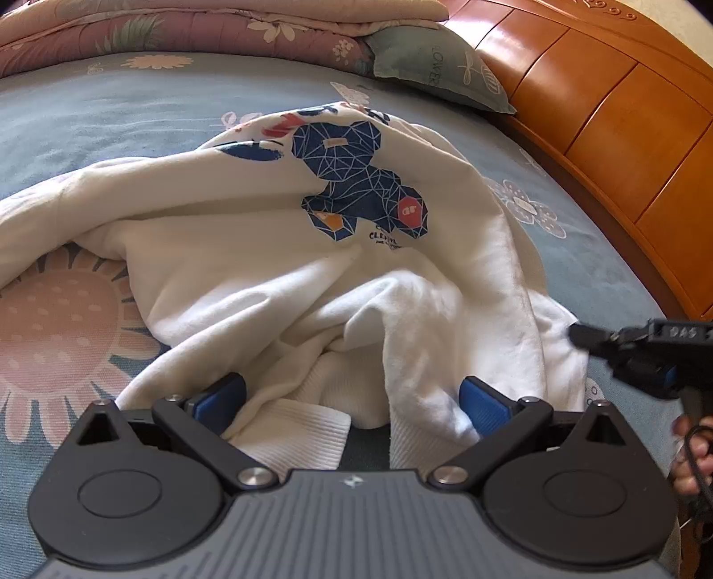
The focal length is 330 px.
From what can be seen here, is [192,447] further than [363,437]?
No

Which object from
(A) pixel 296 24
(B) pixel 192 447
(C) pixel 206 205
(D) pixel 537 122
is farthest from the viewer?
(D) pixel 537 122

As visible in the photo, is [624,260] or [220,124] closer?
[220,124]

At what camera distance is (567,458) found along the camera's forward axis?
57 mm

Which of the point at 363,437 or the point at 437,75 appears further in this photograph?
the point at 437,75

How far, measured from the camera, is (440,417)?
13.0 centimetres

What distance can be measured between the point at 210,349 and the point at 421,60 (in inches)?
31.92

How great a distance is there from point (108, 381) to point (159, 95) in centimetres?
41.3

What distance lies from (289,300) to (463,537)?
127 mm

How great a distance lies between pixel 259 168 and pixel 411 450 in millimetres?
175

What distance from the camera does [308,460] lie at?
126 millimetres

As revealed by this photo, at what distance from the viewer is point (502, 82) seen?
778 millimetres

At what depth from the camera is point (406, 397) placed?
0.434ft

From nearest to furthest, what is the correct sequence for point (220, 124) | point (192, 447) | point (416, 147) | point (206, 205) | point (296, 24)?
point (192, 447) → point (206, 205) → point (416, 147) → point (220, 124) → point (296, 24)

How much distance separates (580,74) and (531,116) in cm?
21.2

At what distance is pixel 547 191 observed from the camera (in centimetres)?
57.7

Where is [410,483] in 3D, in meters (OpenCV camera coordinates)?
(0.011, 0.037, 0.059)

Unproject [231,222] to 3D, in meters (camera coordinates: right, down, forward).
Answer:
(-0.075, -0.048, 0.191)

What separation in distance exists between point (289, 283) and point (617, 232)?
760 mm

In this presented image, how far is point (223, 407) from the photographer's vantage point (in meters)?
0.11

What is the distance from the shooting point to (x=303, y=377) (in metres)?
0.15

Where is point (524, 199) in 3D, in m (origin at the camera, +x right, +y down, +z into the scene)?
(0.283, -0.167, 0.479)

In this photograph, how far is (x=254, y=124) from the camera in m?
0.18
